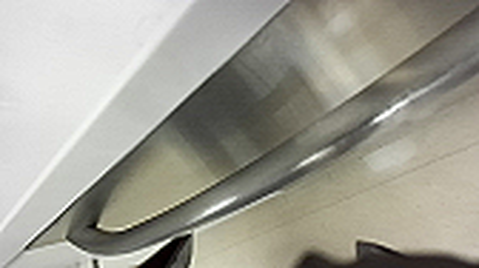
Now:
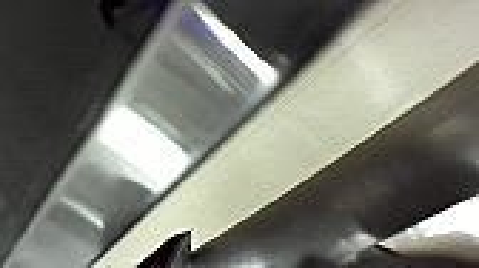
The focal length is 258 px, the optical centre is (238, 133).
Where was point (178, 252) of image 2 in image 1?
on the gripper
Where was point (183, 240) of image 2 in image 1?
on the gripper
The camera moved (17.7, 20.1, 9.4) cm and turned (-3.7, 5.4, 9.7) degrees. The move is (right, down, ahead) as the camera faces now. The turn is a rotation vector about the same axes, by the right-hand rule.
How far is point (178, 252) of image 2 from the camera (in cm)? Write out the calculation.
Match in image 1: it moves with the camera, so can't triangulate
Estimated depth ≈ 11.0 cm
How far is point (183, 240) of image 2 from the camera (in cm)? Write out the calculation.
Match in image 1: it moves with the camera, so can't triangulate
Estimated depth ≈ 11.5 cm
